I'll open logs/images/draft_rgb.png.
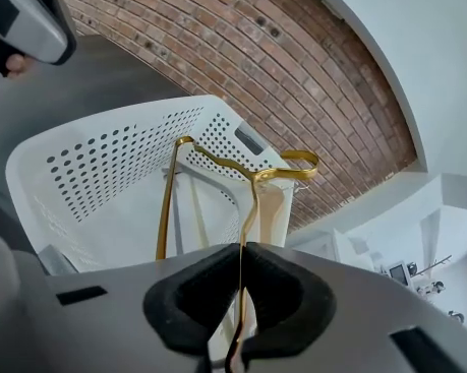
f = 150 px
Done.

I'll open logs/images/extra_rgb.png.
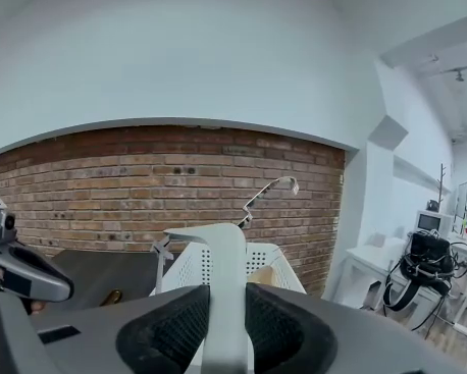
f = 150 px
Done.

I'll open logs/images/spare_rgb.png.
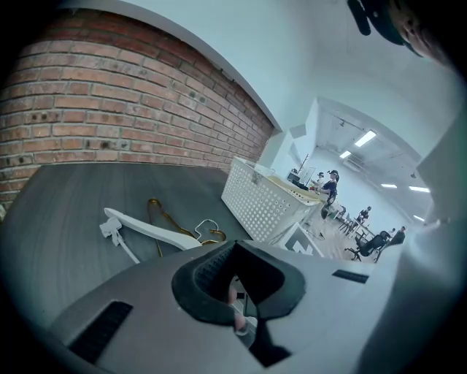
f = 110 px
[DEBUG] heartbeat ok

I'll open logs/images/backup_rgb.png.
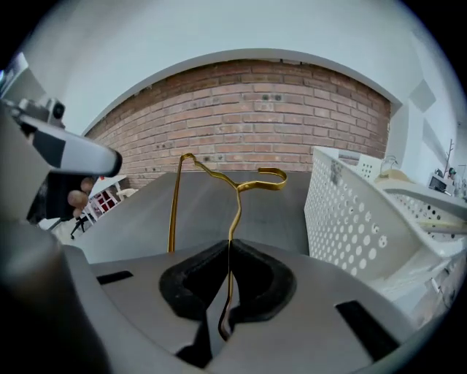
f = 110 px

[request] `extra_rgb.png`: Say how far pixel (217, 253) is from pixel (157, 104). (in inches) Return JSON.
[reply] {"value_in": 28.1}
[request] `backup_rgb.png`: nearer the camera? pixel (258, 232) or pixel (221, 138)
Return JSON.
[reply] {"value": "pixel (258, 232)"}
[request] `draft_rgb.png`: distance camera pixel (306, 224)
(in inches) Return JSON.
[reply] {"value_in": 46.6}
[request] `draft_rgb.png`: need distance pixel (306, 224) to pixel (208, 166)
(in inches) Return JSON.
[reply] {"value_in": 43.0}
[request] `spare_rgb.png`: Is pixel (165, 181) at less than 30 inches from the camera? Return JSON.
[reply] {"value": true}
